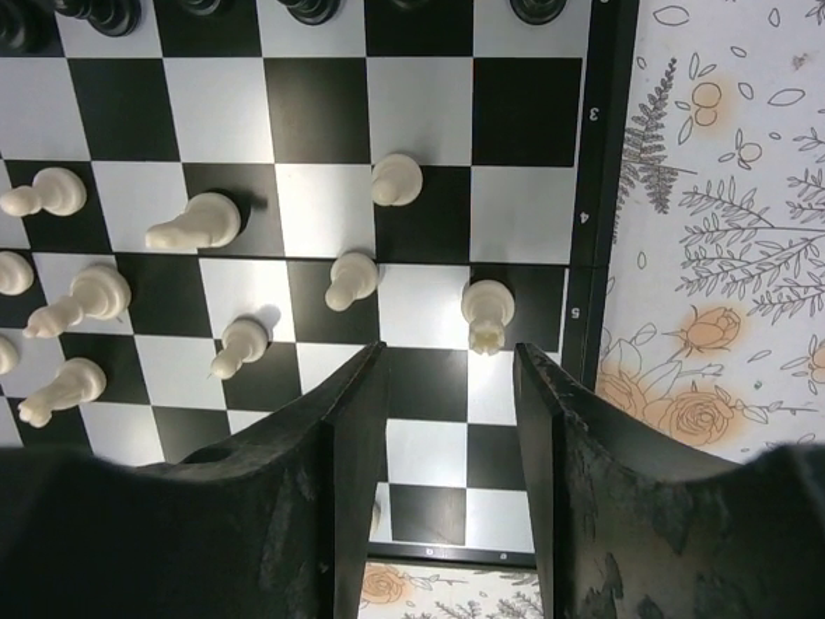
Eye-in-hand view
Input: If the goal is to get the white pawn near [58, 192] nearer the photo's vertical midline, should I tap its left or right side?
Output: Left.
Input: In a 1x2 grid whose cells are indexed by increasing x, which cell contains the white pawn near [58, 192], column 1 or column 0?
Output: Column 0.
